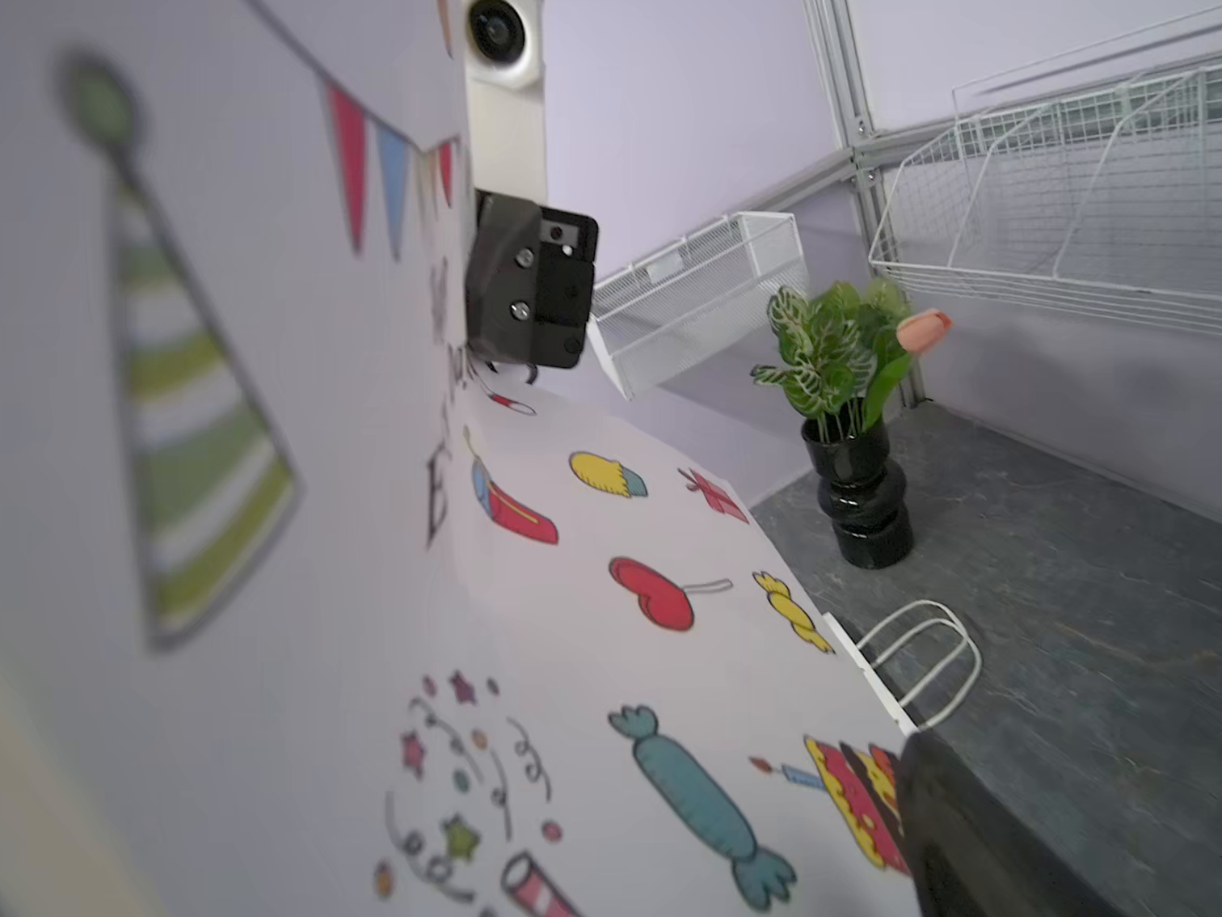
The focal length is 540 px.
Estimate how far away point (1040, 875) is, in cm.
6.5
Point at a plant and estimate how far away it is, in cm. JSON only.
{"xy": [839, 347], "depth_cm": 55.3}
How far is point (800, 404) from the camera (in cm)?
57.0
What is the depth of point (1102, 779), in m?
0.416
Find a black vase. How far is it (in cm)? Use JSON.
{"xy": [861, 496], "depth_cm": 62.6}
